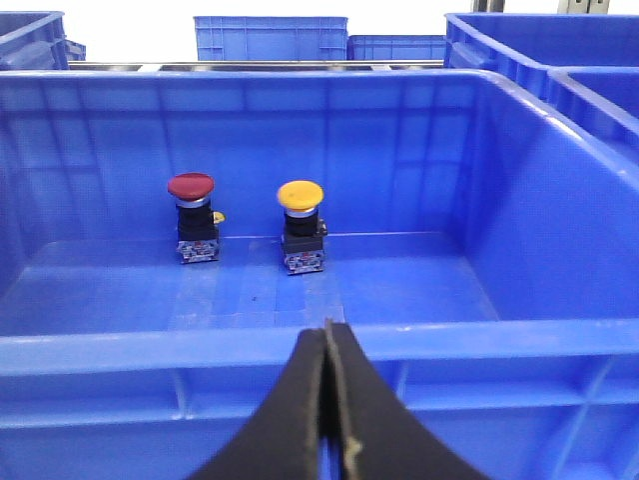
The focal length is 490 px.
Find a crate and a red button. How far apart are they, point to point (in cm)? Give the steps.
Crate: at (225, 37), depth: about 119.9 cm
Red button: at (190, 187), depth: about 40.4 cm
Gap in the image plane: about 45.2 cm
Depth gap = 119.9 - 40.4 = 79.5 cm
Distance = sqrt(gap in the image plane^2 + depth gap^2) = sqrt(45.2^2 + 79.5^2) = 91.5 cm
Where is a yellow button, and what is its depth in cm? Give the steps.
Pixel: (298, 195)
Edge pixels: (278, 195), (322, 195)
Span in the image = 322 - 278 = 44 px
True span: about 3.6 cm
Depth = focal length * true span / span in the image = 490 * 3.6 / 44 = 40.1 cm
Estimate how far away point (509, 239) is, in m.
0.360
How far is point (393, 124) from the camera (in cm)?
42.1
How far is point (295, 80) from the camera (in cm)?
39.7
